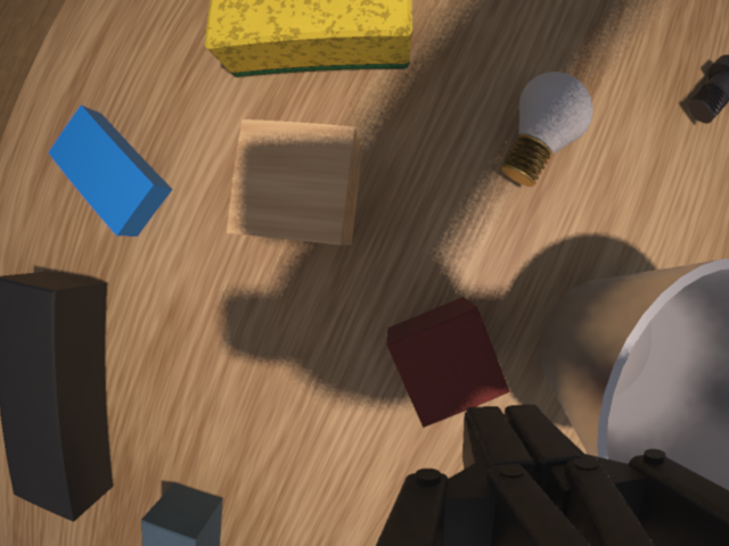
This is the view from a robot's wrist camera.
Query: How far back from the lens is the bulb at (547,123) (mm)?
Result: 171 millimeters or so.
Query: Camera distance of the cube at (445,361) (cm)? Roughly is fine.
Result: The depth is 17 centimeters.
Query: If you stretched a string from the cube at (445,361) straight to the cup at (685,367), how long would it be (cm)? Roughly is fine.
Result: The distance is about 11 centimeters.
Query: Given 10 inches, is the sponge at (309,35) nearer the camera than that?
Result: yes
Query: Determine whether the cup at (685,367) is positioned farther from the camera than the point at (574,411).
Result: yes
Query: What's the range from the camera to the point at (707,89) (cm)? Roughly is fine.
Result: Estimated at 17 centimeters.
